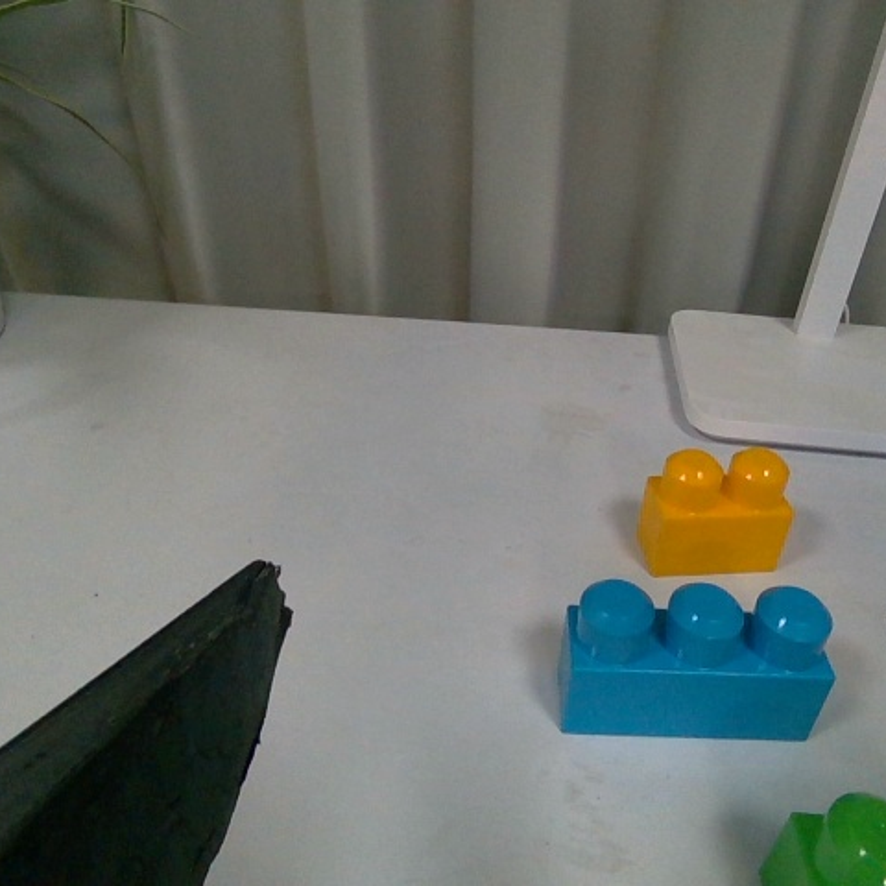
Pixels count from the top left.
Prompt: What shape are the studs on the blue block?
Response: The studs are round with domed tops.

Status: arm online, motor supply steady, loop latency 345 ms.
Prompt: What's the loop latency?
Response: The loop latency is 345 ms.

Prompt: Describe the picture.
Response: A dark gripper finger reaches over a white table with yellow, blue and green toy blocks, a white stand, and a pale curtain behind.

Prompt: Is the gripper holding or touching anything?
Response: No, the visible part of the gripper isn't holding or touching anything.

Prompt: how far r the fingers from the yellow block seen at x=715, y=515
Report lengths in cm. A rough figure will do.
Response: 25 cm

